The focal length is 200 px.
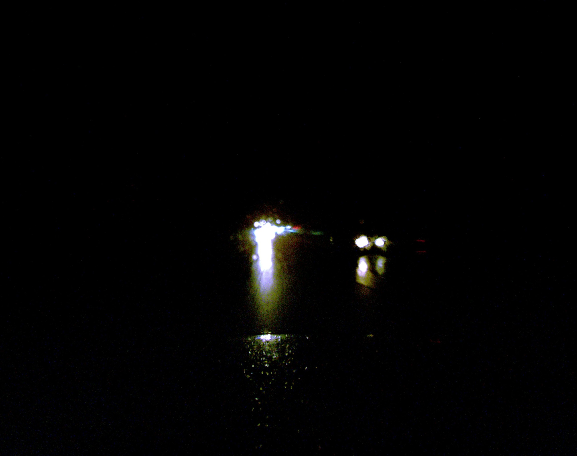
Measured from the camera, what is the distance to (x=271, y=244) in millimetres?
19629

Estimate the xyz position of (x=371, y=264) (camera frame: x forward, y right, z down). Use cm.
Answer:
(908, 368, 153)

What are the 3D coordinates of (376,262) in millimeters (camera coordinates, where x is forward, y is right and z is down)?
(9802, 4225, 1544)

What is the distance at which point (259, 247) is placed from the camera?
17463 millimetres

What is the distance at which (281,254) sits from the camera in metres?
12.9

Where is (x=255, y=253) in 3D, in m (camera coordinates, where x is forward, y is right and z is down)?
(13.50, -2.27, 1.55)

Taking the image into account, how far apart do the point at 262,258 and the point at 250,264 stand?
1.88m

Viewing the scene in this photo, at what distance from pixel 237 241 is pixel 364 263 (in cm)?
1614

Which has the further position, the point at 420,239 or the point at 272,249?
the point at 420,239

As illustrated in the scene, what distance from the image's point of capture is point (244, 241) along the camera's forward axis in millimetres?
22762

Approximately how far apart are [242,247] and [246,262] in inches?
263

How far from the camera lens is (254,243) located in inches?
844

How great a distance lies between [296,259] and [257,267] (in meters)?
2.51

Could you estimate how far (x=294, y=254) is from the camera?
12.7m

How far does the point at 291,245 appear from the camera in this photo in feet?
59.6

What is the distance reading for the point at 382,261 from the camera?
10.2 m

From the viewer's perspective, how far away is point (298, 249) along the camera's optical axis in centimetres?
1531

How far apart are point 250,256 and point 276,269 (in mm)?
4361

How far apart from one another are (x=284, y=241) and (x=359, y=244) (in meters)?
11.2
